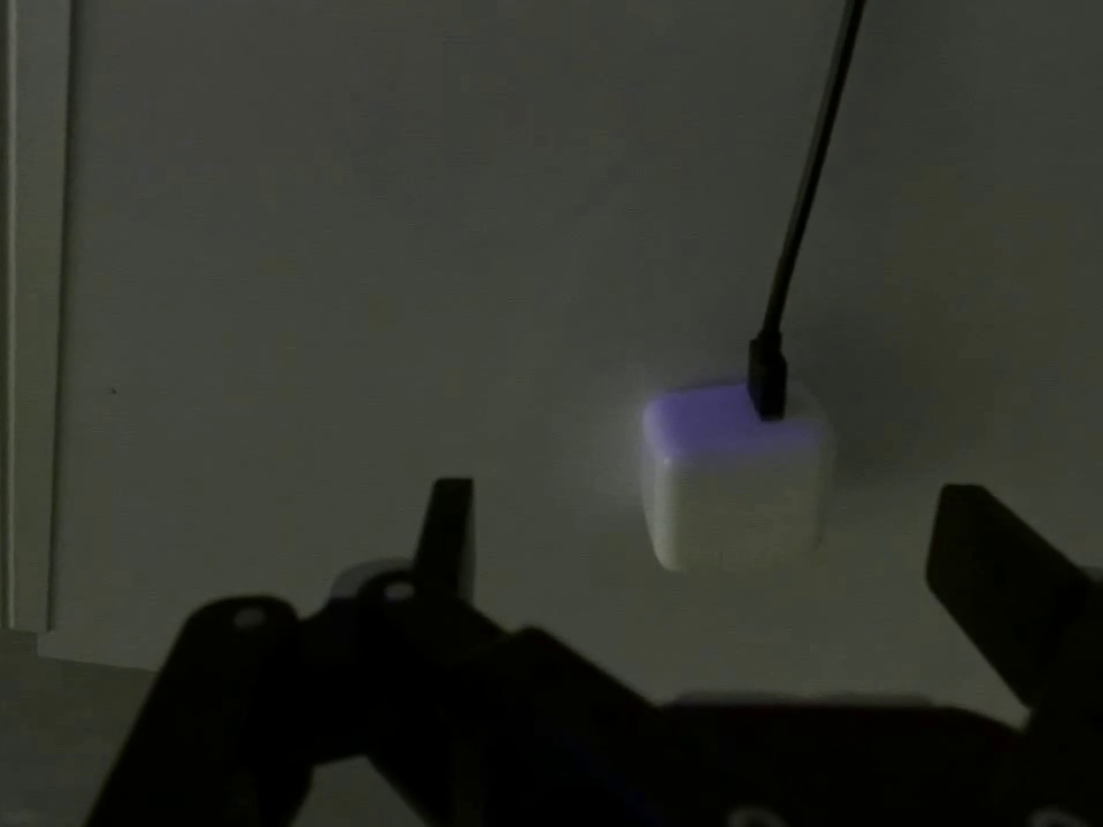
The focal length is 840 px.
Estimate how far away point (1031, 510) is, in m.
0.266
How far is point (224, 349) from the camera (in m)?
0.211
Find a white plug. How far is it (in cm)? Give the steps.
Pixel: (739, 469)
Edges: (642, 479), (831, 475)
Apparent size = √((831 - 642)² + (479 - 475)²) = 189 px
True size ≈ 4.8 cm
Distance from the camera = focal length · true size / apparent size = 840 · 4.8 / 189 = 21.3 cm
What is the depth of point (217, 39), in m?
0.168
